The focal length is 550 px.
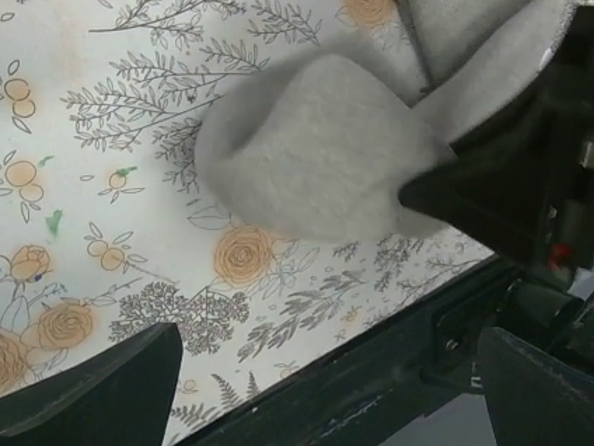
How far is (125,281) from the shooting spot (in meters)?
0.301

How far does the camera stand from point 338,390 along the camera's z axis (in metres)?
0.427

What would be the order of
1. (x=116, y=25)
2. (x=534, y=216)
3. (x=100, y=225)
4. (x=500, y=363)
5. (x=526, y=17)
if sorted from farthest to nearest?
(x=526, y=17) → (x=100, y=225) → (x=116, y=25) → (x=534, y=216) → (x=500, y=363)

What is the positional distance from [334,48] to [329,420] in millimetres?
280

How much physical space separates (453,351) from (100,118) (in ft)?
1.163

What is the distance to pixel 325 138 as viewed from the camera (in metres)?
0.275

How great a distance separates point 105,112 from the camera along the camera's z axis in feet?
0.886

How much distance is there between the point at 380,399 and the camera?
18.03 inches

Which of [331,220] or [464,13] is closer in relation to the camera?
[331,220]

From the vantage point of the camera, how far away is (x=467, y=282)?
47.3cm

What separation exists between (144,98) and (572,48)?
0.192 m

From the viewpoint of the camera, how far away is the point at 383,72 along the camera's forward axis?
0.350 meters

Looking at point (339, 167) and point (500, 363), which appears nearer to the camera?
point (500, 363)

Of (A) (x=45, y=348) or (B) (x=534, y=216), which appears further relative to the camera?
(A) (x=45, y=348)

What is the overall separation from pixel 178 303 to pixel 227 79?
0.423 ft

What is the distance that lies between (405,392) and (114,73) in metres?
0.353

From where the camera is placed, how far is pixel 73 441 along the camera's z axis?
0.292 ft

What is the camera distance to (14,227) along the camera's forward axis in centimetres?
26.4

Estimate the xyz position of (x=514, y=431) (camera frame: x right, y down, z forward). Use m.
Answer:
(0.048, 0.045, 0.113)

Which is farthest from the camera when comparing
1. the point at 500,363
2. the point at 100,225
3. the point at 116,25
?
the point at 100,225

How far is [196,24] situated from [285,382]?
0.246 m

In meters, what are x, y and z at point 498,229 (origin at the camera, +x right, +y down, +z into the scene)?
(0.098, 0.003, 0.262)

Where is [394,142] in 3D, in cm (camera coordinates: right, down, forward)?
(5.0, -4.0, 28.0)
